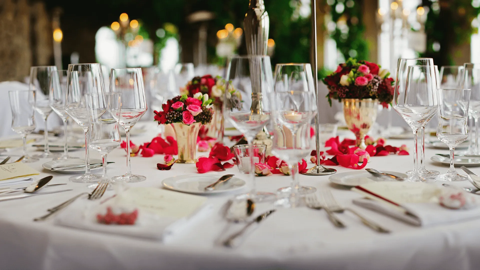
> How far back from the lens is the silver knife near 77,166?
4.5 ft
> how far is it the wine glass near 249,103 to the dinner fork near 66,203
1.1 ft
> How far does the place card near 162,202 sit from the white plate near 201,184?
0.5 ft
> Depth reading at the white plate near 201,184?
3.9 ft
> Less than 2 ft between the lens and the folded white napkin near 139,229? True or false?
false
